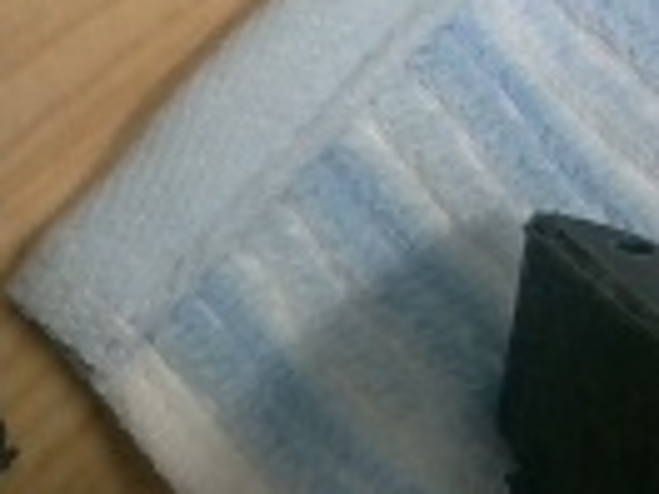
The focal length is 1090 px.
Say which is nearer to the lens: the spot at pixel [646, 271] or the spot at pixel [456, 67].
The spot at pixel [646, 271]
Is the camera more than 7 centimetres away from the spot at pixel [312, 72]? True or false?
True
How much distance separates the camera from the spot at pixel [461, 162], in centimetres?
Around 11.9 centimetres
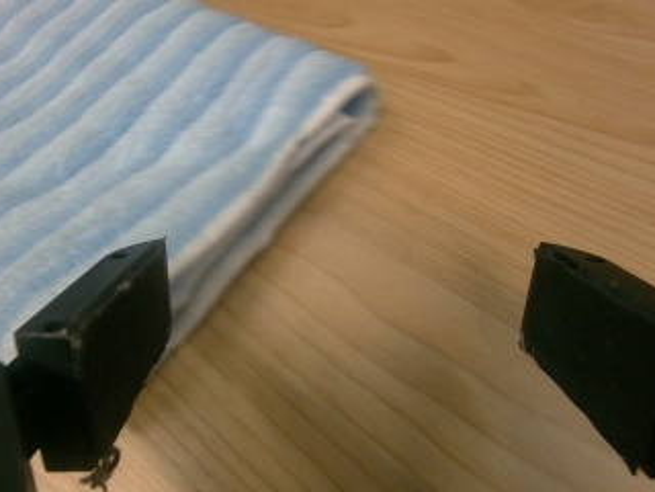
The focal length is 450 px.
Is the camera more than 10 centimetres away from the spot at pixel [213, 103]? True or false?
True
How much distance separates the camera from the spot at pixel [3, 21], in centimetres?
Around 20.3 centimetres
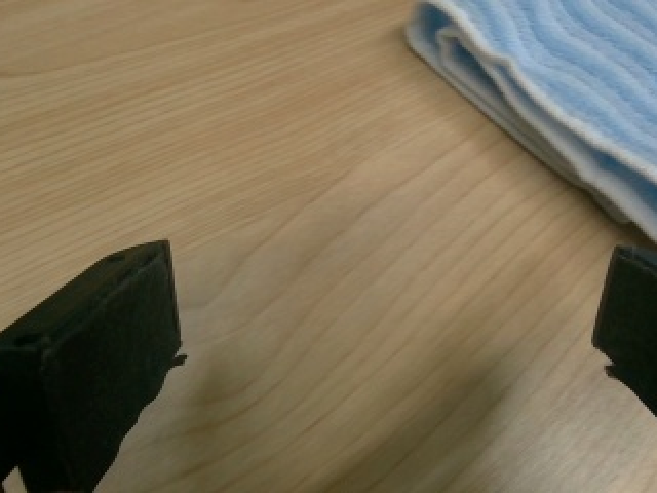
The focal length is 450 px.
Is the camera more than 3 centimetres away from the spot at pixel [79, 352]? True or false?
True
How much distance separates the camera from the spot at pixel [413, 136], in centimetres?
Around 15.6 centimetres
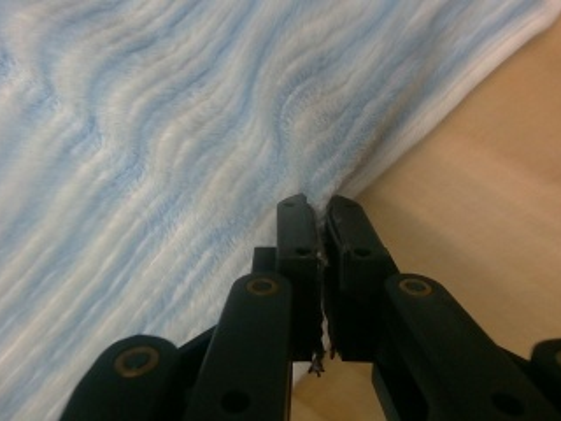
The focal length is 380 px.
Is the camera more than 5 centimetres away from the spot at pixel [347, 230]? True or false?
True
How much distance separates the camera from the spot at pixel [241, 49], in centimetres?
Around 11.5 centimetres
